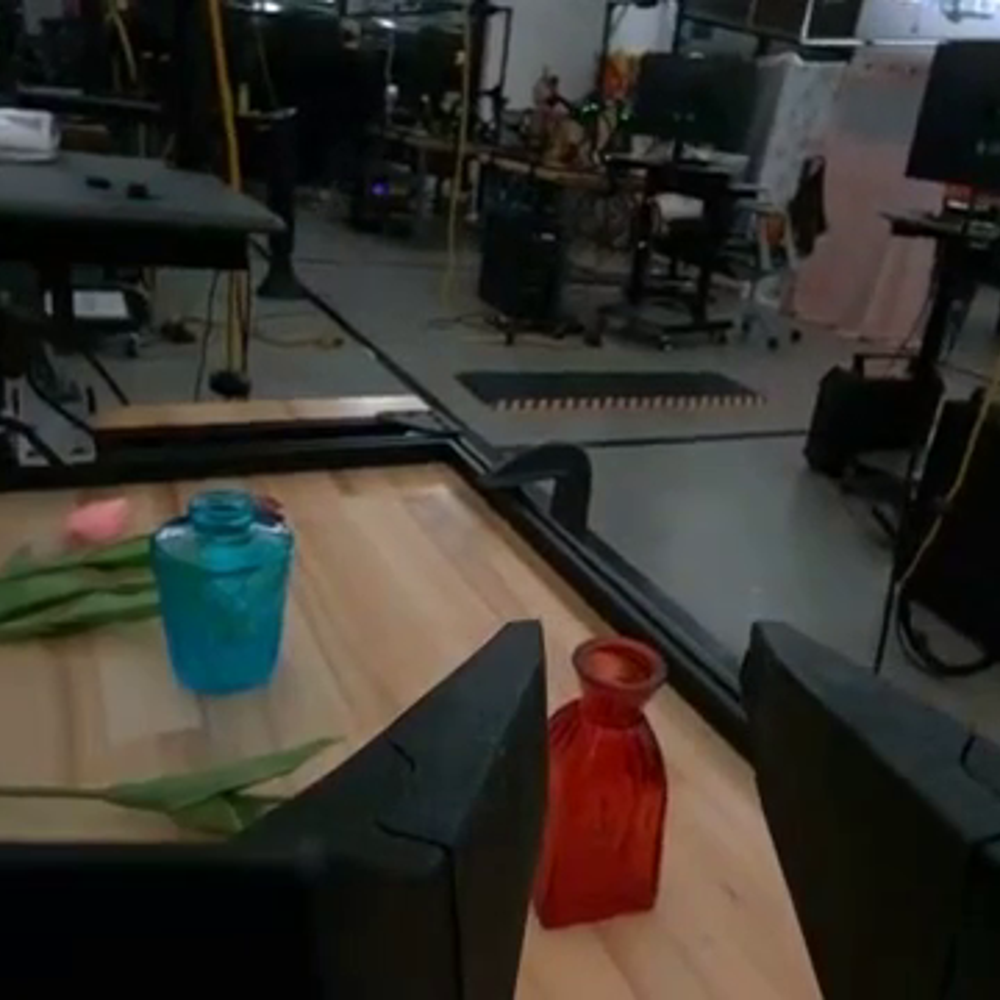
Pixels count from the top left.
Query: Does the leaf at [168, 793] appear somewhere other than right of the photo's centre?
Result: Yes.
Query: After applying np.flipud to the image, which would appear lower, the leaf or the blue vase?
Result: The blue vase.
